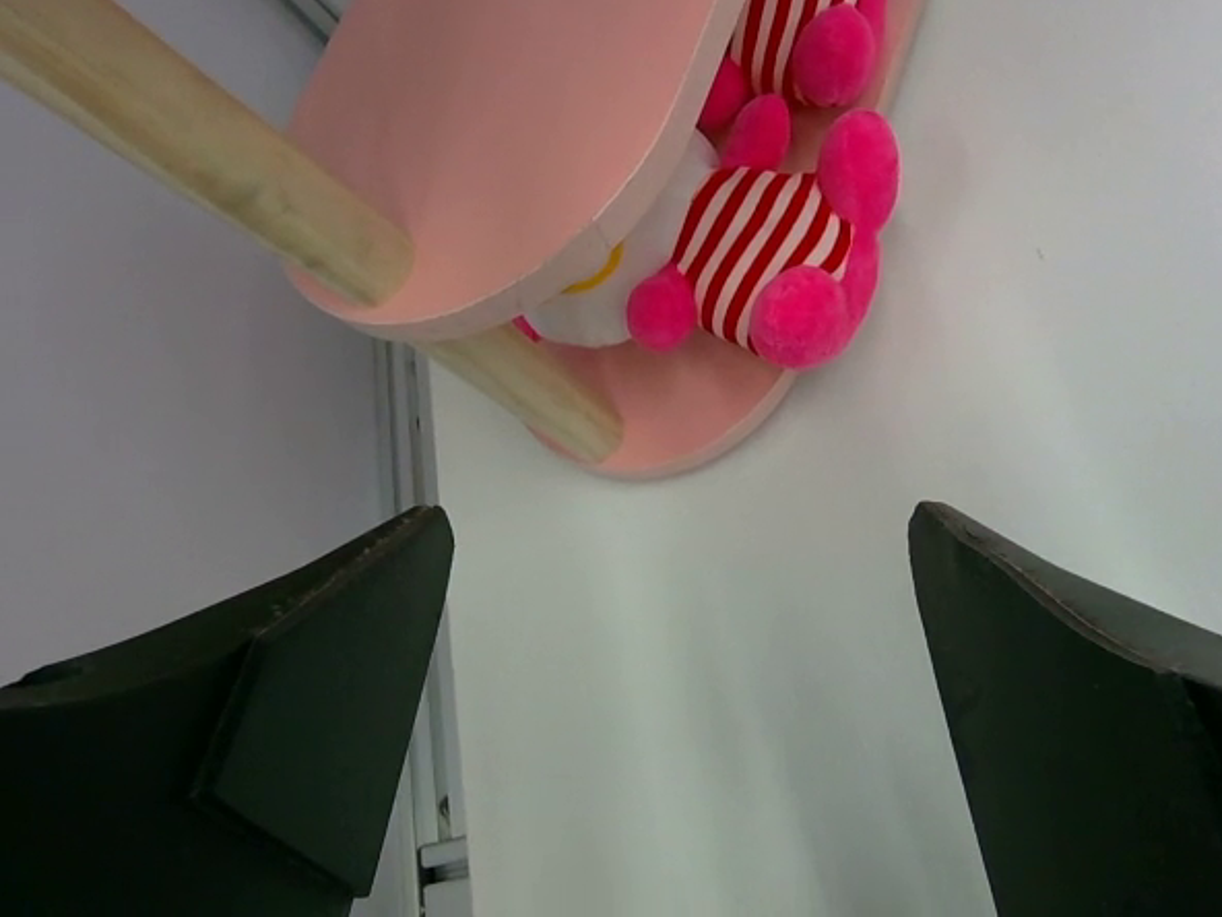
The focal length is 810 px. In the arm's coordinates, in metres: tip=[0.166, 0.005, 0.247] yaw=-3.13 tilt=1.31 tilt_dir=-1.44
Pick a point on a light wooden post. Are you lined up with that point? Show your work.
Light wooden post: at (75, 50)
Spot straight below the gripper: (894, 670)
Offset right in the image ≈ -0.111 m
Offset up in the image ≈ 0.099 m
Image right, in the arm's axes = (cos(yaw), sin(yaw)) = (cos(-3.13), sin(-3.13)) = (-1.000, -0.012)
Image up, in the arm's axes = (-sin(yaw), cos(yaw)) = (0.012, -1.000)
Move = offset right × image right + offset up × image up = -0.111 × (-1.000, -0.012) + 0.099 × (0.012, -1.000) = (0.112, -0.098) m
Goal = tip + move = (0.166, 0.005) + (0.112, -0.098) = (0.278, -0.093) m
Length of the move = √(0.112² + (-0.098)²) = 0.149 m
Lined up (within 0.02 m)? 0.149 ≥ 0.02, so no
